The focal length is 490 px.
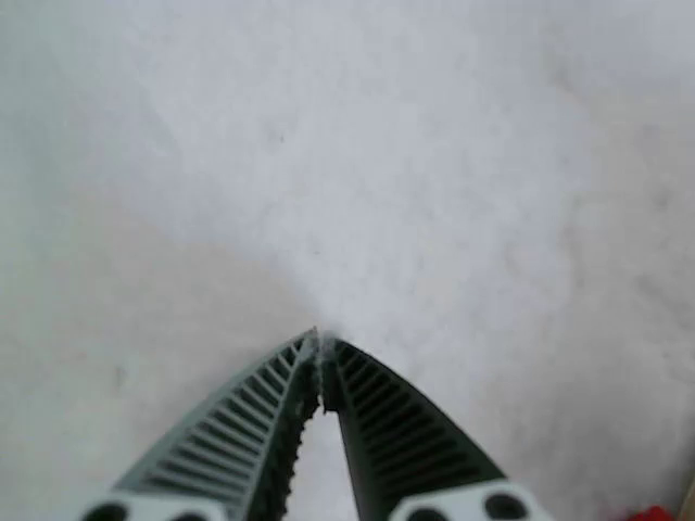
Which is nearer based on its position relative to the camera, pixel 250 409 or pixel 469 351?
pixel 250 409

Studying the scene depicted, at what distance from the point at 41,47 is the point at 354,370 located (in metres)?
0.119

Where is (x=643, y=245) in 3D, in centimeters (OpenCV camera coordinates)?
(8.1, -0.4, 13.5)

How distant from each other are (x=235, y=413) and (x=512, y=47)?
0.114 meters

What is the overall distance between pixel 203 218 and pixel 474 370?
86 millimetres

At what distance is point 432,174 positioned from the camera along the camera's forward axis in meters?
0.133

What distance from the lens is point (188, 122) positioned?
0.133 metres

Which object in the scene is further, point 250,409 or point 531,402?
point 531,402

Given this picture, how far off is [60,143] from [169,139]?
0.030 m

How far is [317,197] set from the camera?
0.440 ft

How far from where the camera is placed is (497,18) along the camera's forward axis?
130mm

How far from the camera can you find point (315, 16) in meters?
0.130

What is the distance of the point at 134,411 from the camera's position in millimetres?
140

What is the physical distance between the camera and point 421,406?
99mm

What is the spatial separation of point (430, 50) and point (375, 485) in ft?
0.350

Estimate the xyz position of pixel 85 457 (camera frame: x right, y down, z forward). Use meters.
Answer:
(-0.075, 0.056, 0.141)

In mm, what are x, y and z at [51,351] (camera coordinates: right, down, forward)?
(-83, 25, 139)

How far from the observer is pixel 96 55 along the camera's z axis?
0.132 metres

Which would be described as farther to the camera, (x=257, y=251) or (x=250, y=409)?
(x=257, y=251)

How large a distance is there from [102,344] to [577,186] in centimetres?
13.8

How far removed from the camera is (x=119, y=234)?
0.445 ft
